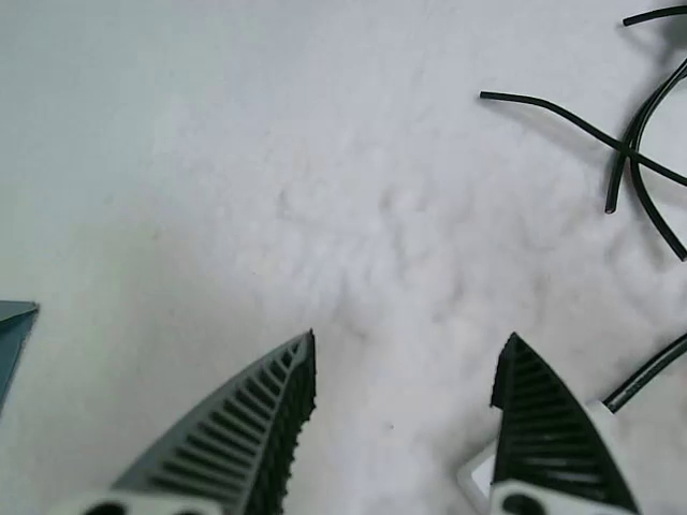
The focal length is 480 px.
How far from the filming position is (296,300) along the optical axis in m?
0.210

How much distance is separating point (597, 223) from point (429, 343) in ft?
0.293

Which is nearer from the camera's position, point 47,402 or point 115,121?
point 47,402

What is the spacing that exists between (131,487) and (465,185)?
185 millimetres

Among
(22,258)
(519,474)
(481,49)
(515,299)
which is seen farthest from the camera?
(481,49)

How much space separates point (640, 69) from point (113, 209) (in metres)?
0.271

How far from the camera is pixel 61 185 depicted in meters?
0.255

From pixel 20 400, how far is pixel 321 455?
132mm

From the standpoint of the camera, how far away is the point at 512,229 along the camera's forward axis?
0.212 meters

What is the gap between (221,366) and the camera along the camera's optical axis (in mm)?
201

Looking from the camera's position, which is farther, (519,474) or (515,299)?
(515,299)

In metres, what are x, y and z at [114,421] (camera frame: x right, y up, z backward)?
(-0.093, -0.066, -0.197)

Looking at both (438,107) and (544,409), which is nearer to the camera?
(544,409)

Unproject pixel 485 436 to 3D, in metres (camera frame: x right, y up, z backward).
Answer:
(0.051, -0.065, -0.178)

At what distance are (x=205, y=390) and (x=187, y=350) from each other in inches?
0.78

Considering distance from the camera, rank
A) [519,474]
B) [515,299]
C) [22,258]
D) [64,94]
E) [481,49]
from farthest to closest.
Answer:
[64,94], [481,49], [22,258], [515,299], [519,474]

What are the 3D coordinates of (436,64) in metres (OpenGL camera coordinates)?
(0.049, 0.102, -0.258)

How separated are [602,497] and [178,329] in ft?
0.577

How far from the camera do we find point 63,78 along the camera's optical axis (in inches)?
11.47

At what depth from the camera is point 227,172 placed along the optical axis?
0.805 feet

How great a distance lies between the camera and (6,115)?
28.4 cm

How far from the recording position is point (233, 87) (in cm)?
27.0

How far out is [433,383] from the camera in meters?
0.188
